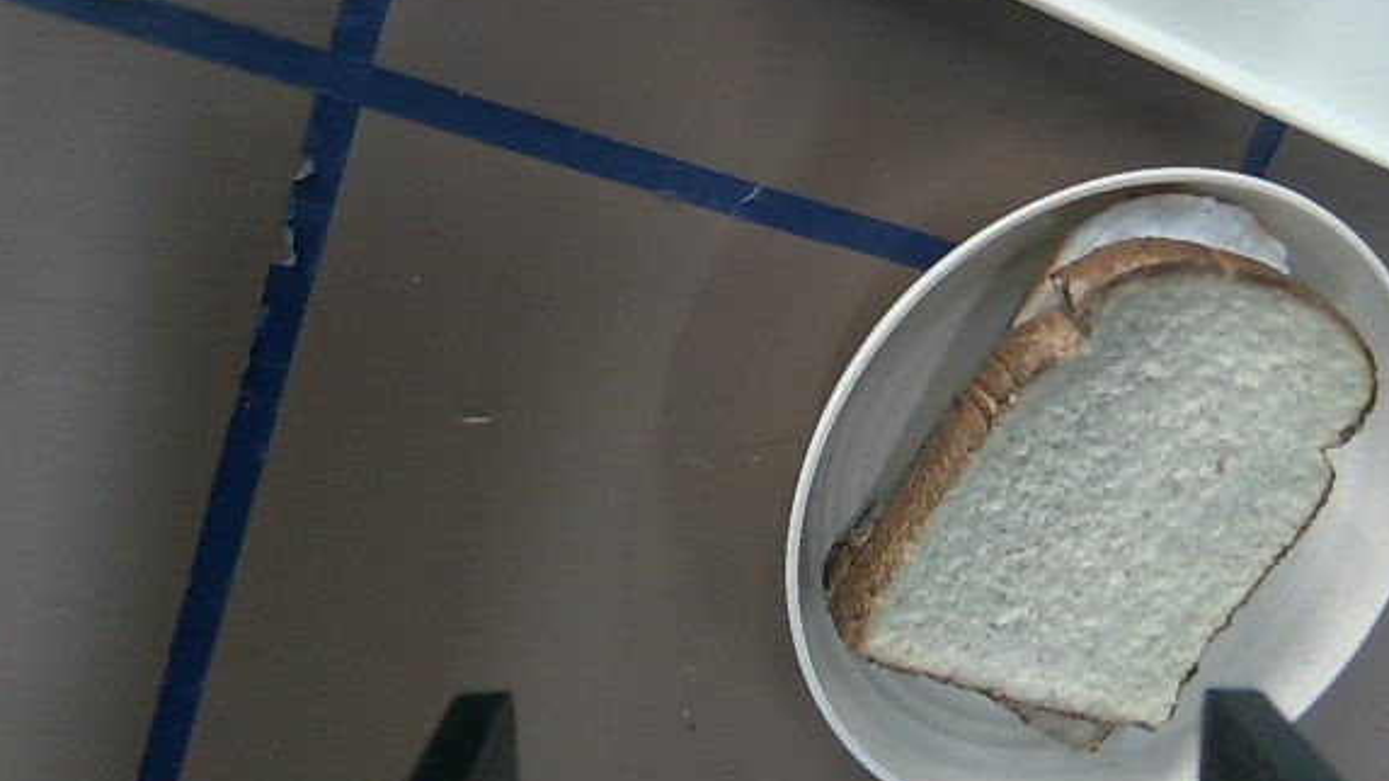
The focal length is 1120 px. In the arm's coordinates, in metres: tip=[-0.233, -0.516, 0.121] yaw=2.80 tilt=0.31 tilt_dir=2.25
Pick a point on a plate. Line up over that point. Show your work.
Plate: at (934, 738)
Going straight down, the gripper lands at: (664, 392)
Offset right in the image ≈ 0.073 m
Offset up in the image ≈ -0.114 m
Image right, in the arm's axes = (cos(yaw), sin(yaw)) = (cos(2.80), sin(2.80)) = (-0.942, 0.335)
Image up, in the arm's axes = (-sin(yaw), cos(yaw)) = (-0.335, -0.942)
Move = offset right * image right + offset up * image up = 0.073 * (-0.942, 0.335) + (-0.114) * (-0.335, -0.942) = (-0.031, 0.132) m
New position = tip + move = (-0.233, -0.516) + (-0.031, 0.132) = (-0.264, -0.384) m
Length of the move = sqrt((-0.031)^2 + 0.132^2) = 0.136 m
Lined up before moving (within 0.02 m)? 0.136 >= 0.02, so no
